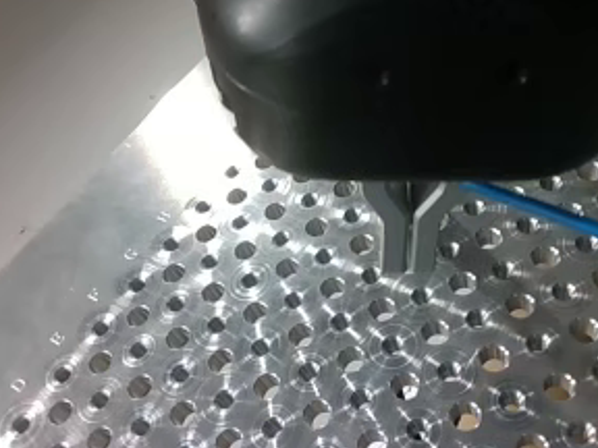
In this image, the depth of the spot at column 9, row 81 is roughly 1651 mm.
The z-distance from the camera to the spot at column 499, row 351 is 189 mm.
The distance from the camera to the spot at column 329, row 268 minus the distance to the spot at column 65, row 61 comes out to -1416 mm.
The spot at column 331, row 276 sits 223 mm from the camera.
